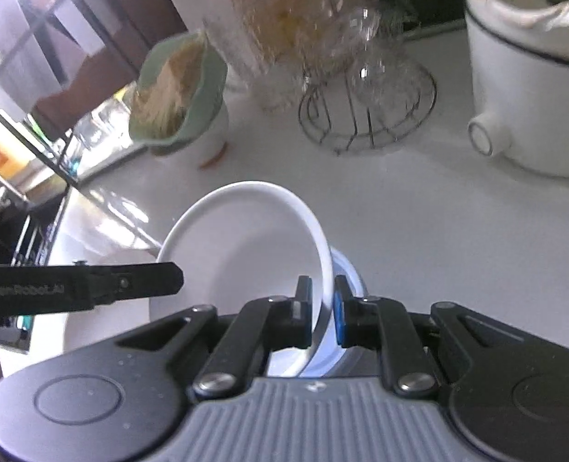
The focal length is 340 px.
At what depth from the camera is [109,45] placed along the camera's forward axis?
360mm

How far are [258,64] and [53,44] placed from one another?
12.34 inches

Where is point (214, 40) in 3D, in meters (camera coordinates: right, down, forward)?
(-0.083, -0.211, 0.331)

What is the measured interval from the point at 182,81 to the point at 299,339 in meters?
0.295

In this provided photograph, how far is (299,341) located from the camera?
0.093 metres

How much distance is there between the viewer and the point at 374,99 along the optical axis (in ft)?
0.918

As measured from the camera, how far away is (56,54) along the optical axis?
366 millimetres

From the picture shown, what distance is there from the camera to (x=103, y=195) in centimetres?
52.7

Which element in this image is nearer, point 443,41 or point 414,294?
point 414,294

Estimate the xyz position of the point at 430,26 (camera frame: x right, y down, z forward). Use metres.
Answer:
(0.198, -0.280, 0.373)

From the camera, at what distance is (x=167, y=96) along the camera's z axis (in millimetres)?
324

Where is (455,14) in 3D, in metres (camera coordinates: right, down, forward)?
(0.231, -0.296, 0.353)

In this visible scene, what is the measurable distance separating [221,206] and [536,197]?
258mm

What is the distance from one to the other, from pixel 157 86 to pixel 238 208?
25.4 centimetres

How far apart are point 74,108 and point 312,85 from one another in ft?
1.388

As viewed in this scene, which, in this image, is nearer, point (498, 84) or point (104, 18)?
point (498, 84)

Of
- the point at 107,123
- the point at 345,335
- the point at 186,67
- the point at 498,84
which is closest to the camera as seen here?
the point at 345,335

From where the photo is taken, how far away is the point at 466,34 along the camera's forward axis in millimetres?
365

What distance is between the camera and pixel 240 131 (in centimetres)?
44.2

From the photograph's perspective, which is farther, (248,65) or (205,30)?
(248,65)

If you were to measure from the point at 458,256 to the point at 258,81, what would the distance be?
31.3 cm

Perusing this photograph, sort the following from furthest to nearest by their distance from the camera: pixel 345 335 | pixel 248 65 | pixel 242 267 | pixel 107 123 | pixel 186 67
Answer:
pixel 107 123 > pixel 248 65 > pixel 186 67 > pixel 242 267 > pixel 345 335

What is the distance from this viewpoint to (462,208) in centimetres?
26.4
